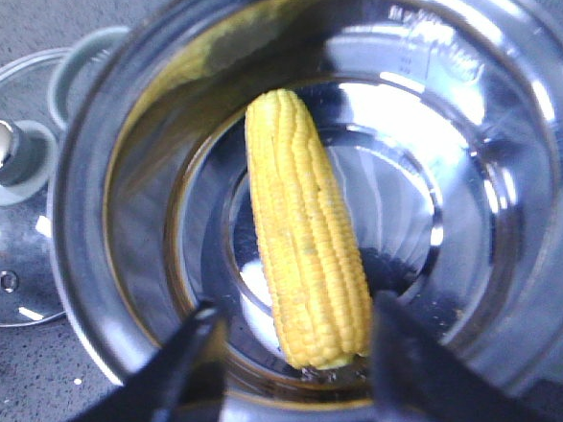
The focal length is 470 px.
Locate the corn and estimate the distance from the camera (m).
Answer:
(307, 268), 0.220 m

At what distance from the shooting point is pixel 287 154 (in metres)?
0.250

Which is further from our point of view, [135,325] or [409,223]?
[409,223]

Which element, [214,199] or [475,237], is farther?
[214,199]

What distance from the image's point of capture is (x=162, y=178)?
27.6 centimetres

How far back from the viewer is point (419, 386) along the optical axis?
0.247ft

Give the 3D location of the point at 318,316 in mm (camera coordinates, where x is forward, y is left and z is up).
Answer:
(209, -17, -47)

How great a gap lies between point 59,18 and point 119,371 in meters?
0.381

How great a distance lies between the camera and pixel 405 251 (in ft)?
0.912

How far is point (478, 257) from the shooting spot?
0.814ft

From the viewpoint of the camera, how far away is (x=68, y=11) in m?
0.445

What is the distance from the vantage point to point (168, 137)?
0.899 feet

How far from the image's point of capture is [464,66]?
0.234 metres

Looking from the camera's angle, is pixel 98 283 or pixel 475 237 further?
pixel 475 237

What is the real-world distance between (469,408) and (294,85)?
0.248 m

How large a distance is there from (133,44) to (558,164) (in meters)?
0.206

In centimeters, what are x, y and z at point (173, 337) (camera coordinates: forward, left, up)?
(9.4, 2.1, -2.5)

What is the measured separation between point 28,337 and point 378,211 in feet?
0.857
